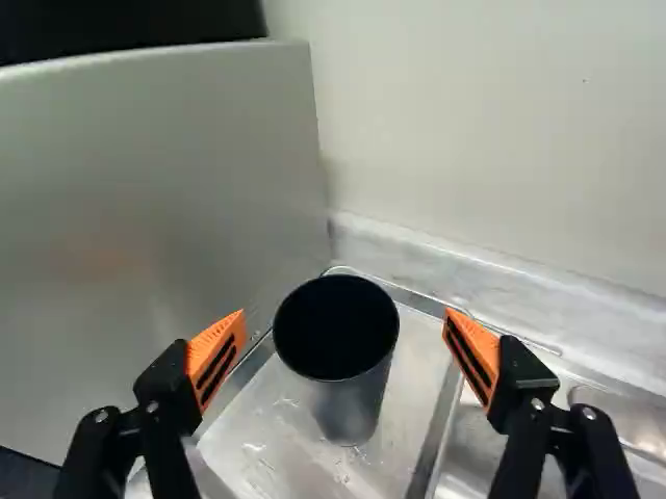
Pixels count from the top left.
The surface at x=604, y=83 is more remote from the camera than the surface at x=128, y=145 by 5.4cm.
From the viewpoint of this photo, the metal tray at x=282, y=447 is 25.5cm away.
Comparing the cup at x=349, y=405 with the surface at x=303, y=480, the nearer to the camera is the cup at x=349, y=405.
The distance from the camera to the surface at x=460, y=87 is 25.5cm.
